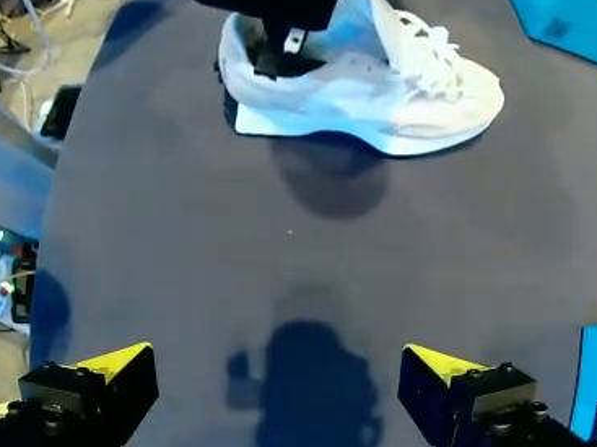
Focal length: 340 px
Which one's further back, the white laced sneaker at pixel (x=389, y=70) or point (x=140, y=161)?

point (x=140, y=161)

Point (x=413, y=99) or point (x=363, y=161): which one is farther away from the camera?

point (x=363, y=161)

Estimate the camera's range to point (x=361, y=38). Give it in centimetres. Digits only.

25.8

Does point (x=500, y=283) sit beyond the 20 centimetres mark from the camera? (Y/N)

Y

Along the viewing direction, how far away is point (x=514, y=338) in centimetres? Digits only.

28.4

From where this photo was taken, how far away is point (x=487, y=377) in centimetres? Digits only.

7.8

